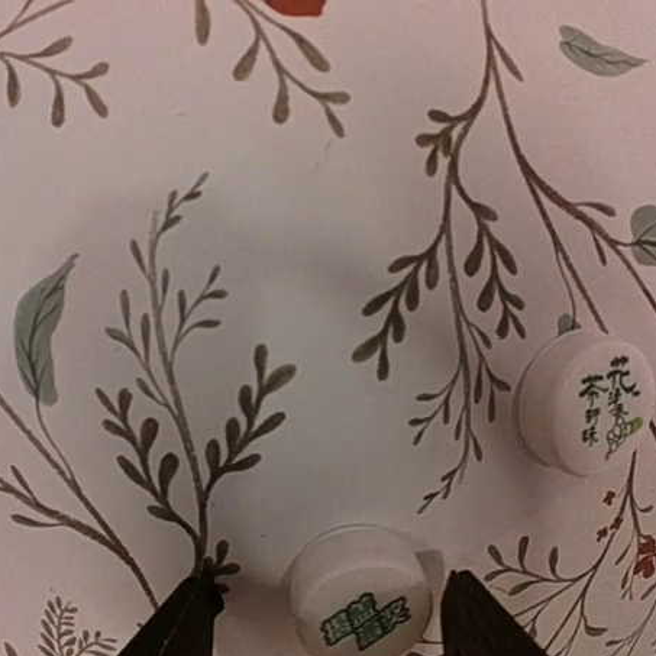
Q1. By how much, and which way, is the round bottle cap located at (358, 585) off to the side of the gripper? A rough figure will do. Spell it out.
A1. Six millimetres right.

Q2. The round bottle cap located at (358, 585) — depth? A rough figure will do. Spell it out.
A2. Eighty-six millimetres.

